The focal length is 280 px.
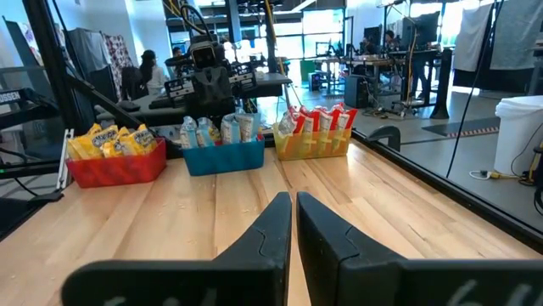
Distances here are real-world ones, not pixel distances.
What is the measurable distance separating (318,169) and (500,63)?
5.251 metres

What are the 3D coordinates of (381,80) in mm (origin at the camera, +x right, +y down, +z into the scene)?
(1993, -1328, 4869)

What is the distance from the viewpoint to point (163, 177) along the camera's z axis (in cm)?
62.4

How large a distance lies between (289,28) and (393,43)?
1709 mm

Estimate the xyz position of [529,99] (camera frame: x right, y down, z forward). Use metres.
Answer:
(2.049, -0.441, 2.145)

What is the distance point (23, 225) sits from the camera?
46.7cm

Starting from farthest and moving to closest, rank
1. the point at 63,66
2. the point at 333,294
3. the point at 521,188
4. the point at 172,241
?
the point at 521,188
the point at 63,66
the point at 172,241
the point at 333,294

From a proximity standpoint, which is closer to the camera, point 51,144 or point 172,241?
point 172,241

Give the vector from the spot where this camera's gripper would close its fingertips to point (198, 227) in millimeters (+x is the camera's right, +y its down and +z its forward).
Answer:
(-121, 93, 319)

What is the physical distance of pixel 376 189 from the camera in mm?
501

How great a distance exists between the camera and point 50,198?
1.785ft

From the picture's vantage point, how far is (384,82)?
4.847 meters

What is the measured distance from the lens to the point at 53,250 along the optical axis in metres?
0.399

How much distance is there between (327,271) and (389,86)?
17.419 ft

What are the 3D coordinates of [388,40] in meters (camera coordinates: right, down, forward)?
(1.897, -1.827, 4.360)

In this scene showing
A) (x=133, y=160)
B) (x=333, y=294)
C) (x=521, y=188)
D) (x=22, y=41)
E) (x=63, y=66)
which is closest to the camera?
(x=333, y=294)

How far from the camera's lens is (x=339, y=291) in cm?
6.1

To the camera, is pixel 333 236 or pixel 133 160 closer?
pixel 333 236

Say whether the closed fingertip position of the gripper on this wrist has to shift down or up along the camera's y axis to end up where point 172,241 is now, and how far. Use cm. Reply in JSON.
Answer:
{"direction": "down", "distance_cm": 10.7}

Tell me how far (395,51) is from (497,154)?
2.581 meters

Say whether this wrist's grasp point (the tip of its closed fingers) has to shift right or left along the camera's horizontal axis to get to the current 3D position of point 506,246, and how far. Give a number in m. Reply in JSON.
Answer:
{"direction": "right", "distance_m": 0.288}

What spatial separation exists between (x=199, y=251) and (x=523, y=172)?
2787 millimetres

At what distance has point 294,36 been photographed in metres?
4.783

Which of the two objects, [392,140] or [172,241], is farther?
[392,140]

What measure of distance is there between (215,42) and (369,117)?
4135 millimetres

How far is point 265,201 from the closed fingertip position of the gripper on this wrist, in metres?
0.384

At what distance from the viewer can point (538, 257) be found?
0.320 m
